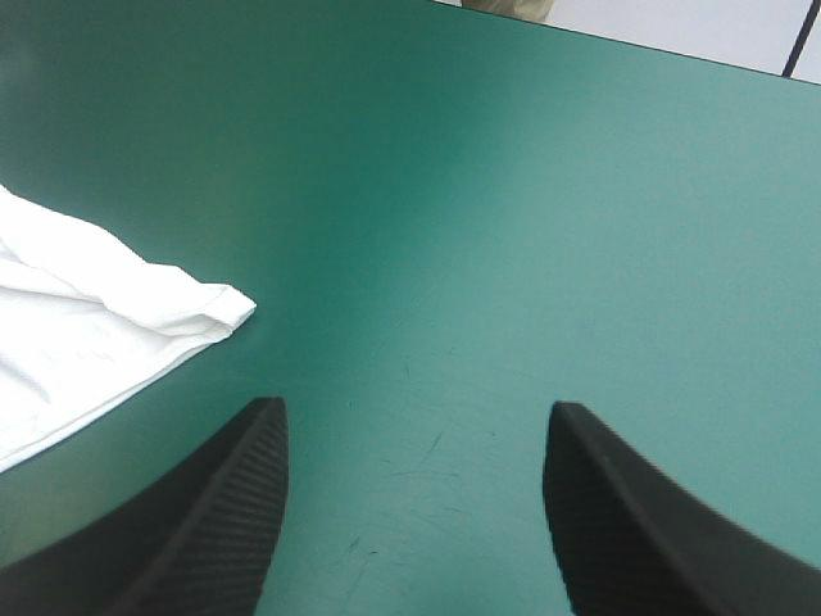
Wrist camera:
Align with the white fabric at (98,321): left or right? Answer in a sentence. With respect to the fingers, the white fabric at (98,321) is located on the left.
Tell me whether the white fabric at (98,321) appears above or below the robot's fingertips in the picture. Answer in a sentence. The white fabric at (98,321) appears above the robot's fingertips in the picture.
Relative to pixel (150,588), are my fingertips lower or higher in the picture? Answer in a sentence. In the picture, the fingertips appear higher than pixel (150,588).
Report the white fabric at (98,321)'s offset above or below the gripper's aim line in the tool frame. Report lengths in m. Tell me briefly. Move 0.129 metres down.
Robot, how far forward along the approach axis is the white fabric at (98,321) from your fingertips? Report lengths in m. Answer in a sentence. The remaining forward travel before the fingers are even with the white fabric at (98,321) is 0.338 metres.
